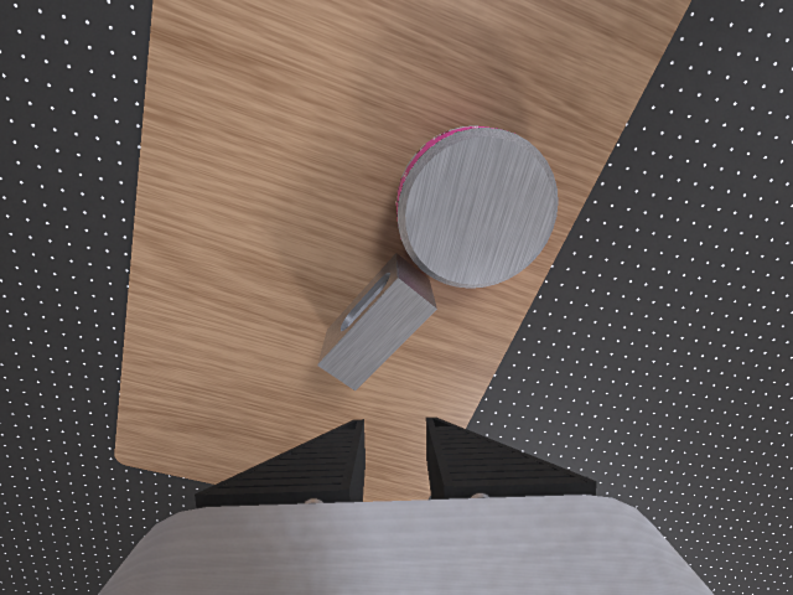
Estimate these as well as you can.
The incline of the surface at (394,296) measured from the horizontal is 0°.
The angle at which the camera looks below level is 65°.
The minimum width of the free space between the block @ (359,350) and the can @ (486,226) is 0.8 centimetres.
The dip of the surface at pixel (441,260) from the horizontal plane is 0°.
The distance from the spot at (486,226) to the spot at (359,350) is 9.8 centimetres.
